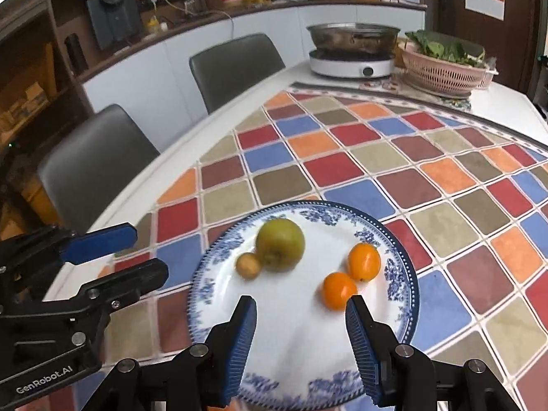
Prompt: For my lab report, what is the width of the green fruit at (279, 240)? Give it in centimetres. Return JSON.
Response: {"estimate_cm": 4.5}

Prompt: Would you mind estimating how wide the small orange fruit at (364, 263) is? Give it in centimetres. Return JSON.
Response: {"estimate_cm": 3.1}

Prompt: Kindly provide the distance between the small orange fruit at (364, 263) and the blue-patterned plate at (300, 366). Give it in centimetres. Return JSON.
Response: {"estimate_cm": 10.5}

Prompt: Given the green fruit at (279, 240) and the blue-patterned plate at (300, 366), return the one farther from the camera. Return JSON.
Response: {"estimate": "green fruit"}

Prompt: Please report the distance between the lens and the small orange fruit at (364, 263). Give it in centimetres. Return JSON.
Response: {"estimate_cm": 22.0}

